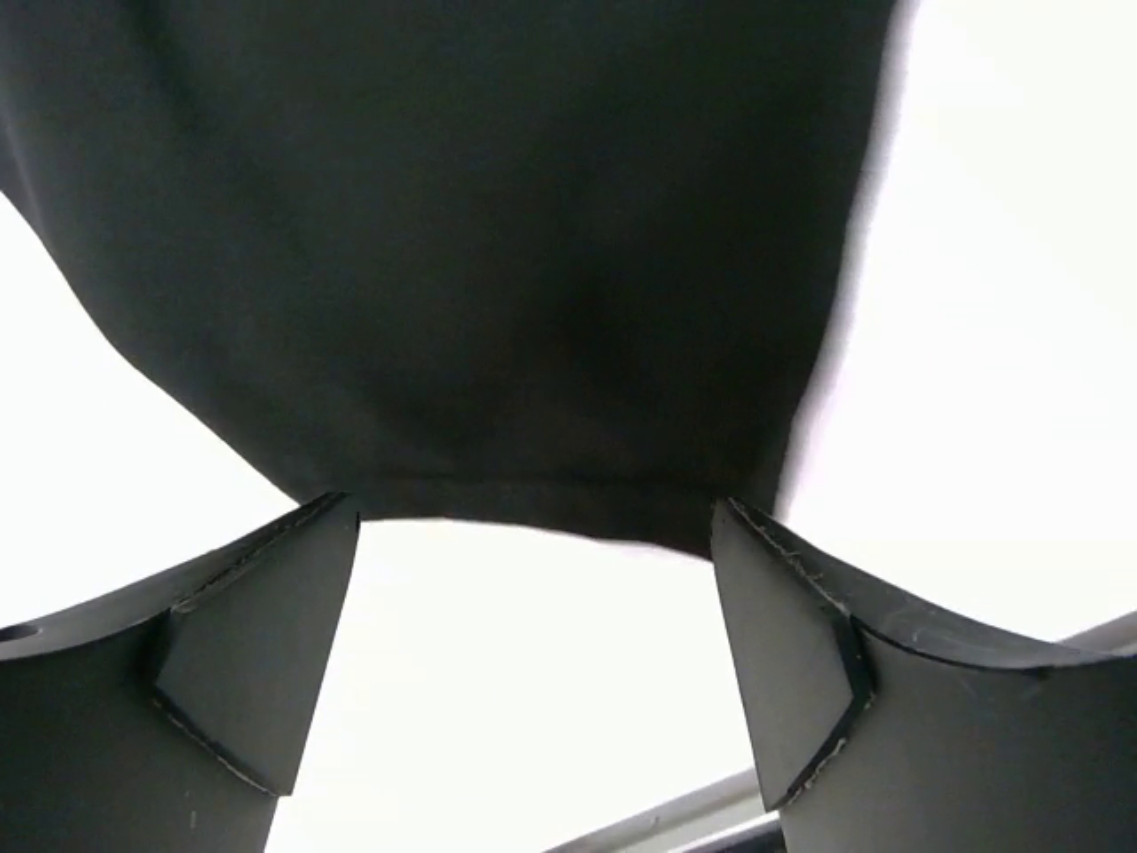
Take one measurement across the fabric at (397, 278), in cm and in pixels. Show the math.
Real span: about 16.1 cm
Opposite edges: (68, 278), (837, 278)
Span in the image = 837 - 68 = 769 px
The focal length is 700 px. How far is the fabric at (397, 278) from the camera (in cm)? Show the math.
Distance = focal length * real span / span in the image = 700 * 16.1 / 769 = 14.7 cm
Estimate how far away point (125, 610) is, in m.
0.085
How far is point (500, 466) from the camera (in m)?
0.175
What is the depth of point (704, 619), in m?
0.209
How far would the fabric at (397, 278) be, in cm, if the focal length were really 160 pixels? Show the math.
Distance = focal length * real span / span in the image = 160 * 16.1 / 769 = 3.3 cm
